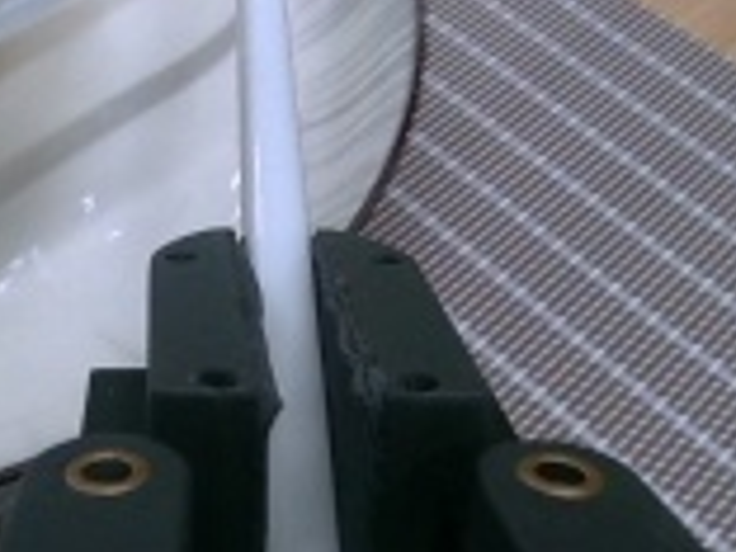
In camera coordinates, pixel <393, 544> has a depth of 0.082 m.
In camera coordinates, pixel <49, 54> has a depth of 0.179 m.
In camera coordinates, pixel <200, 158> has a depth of 0.169 m.
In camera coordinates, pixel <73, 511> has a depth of 0.068 m.
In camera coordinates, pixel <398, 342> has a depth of 0.090 m.
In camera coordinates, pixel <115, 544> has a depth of 0.066 m.
